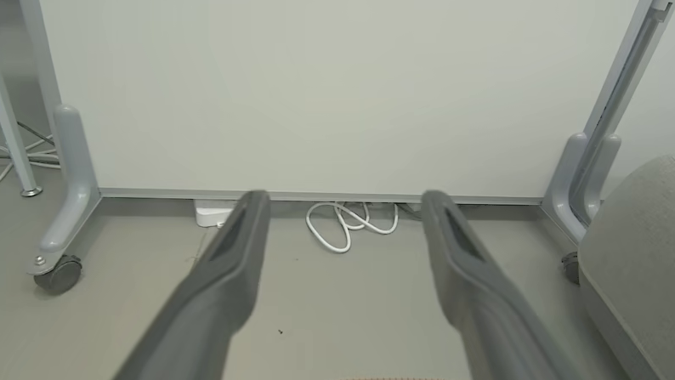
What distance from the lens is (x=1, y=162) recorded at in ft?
3.189

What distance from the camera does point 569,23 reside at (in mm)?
674

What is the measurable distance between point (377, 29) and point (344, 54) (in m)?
0.067

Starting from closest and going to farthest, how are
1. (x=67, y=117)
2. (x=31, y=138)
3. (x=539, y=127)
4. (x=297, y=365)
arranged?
1. (x=297, y=365)
2. (x=67, y=117)
3. (x=539, y=127)
4. (x=31, y=138)

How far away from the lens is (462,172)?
83.6 cm

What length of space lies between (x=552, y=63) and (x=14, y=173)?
3.766 ft

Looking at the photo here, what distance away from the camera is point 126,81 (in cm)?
68.4

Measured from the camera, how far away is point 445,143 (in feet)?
2.605

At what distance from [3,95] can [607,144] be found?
119.4 centimetres

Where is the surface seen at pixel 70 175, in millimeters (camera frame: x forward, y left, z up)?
(752, 472, 26)

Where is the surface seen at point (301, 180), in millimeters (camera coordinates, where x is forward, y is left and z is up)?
(819, 68, 19)

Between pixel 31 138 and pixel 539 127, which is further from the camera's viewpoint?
pixel 31 138

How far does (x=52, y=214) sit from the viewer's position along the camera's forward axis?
2.758 ft

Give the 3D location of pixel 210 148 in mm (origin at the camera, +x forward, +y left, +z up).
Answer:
(765, 229, 76)

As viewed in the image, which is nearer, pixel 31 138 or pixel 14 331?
pixel 14 331

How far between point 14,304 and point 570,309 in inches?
36.49

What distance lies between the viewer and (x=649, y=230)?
0.525 meters

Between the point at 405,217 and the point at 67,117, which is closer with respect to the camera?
the point at 67,117

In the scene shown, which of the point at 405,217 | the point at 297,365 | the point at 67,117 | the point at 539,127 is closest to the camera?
the point at 297,365

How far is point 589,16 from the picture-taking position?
67.0 cm

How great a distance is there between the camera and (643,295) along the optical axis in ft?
1.720

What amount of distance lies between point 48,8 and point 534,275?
0.946 metres

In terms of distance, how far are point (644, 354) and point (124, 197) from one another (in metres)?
0.882
